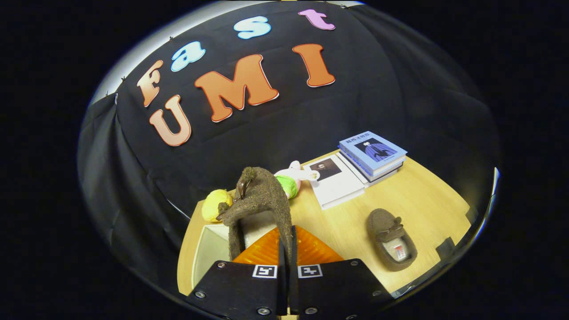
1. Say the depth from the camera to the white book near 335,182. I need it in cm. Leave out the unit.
49.4
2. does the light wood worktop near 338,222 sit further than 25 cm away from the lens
Yes
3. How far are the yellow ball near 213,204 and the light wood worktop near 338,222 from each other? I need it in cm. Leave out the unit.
48.6
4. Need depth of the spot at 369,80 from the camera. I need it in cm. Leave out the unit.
58.4
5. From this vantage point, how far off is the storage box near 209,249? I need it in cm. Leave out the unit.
29.7
